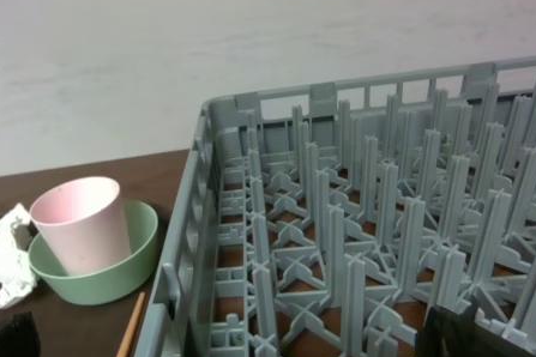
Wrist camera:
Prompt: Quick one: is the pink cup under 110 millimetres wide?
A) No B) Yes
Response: B)

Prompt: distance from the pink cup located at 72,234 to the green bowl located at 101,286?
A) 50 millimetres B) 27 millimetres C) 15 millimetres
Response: A)

